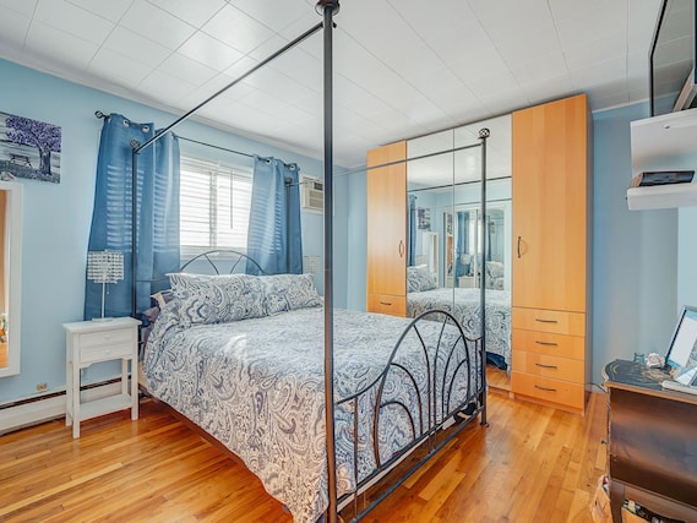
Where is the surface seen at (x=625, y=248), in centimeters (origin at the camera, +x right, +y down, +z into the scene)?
(234, -11, 293)

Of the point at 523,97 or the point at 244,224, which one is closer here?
the point at 523,97

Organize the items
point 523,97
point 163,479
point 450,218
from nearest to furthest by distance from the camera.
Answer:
point 163,479 → point 523,97 → point 450,218

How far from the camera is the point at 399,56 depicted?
230 cm

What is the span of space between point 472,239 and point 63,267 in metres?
3.36

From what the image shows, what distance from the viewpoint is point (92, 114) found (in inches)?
104

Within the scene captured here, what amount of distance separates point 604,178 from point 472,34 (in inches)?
74.1

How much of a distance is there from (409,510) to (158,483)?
1297 millimetres

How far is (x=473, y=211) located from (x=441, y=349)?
5.53 feet

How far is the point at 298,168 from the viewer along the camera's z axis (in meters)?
4.14

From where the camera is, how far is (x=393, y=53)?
2.25 meters

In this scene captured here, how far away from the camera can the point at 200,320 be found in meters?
2.55

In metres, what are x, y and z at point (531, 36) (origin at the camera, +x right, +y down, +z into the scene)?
(1.10, -1.35, 2.08)

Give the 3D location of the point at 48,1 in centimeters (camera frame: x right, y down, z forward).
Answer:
(-157, -135, 179)

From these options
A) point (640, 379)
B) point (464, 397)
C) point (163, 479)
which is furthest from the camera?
point (464, 397)

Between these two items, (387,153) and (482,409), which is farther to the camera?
(387,153)

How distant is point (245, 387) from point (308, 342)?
487 mm

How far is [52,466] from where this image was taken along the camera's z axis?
1.94 metres

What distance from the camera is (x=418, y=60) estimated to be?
7.69ft

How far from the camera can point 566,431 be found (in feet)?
7.87

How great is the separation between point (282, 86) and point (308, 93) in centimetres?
22

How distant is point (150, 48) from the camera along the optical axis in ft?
7.17

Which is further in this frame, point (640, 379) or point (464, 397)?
point (464, 397)
